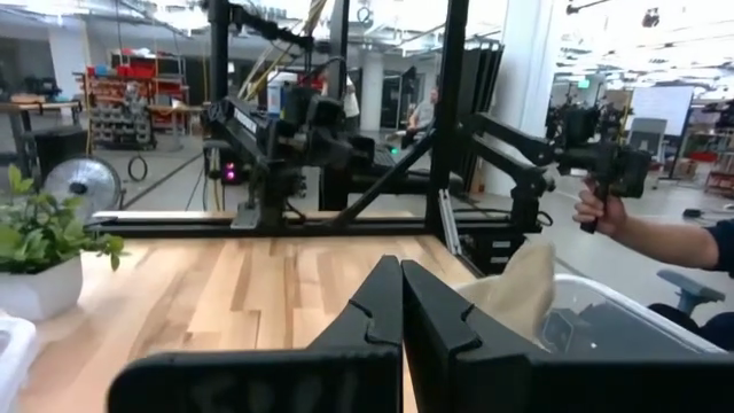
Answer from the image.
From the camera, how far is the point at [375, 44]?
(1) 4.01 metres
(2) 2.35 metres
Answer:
(1)
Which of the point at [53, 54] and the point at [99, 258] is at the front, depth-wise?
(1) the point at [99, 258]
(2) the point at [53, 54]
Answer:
(1)
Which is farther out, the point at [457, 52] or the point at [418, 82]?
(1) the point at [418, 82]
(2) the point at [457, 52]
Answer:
(1)
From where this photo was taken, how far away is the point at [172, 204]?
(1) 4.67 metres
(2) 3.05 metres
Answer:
(2)
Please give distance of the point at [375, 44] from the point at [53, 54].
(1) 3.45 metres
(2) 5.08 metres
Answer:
(1)
